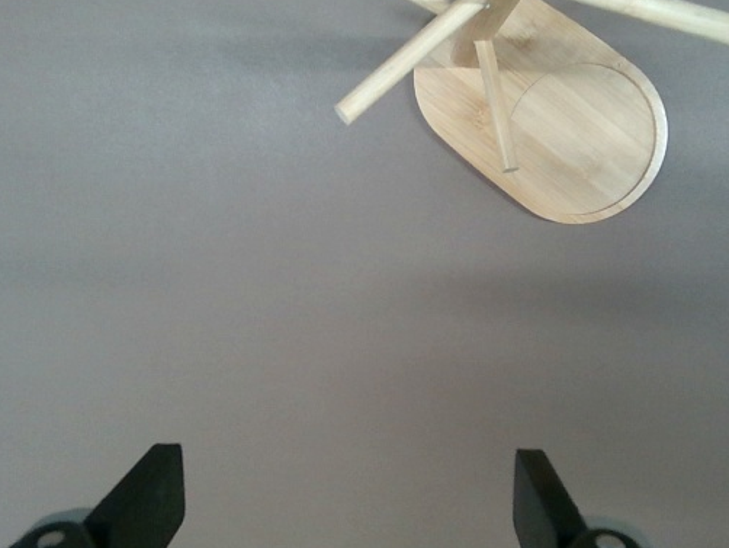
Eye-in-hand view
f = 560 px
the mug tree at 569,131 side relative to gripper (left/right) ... Right.
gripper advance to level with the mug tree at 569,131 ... 30.5 cm.
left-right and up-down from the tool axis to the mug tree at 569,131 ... Right by 16.0 cm, then up by 14.5 cm.
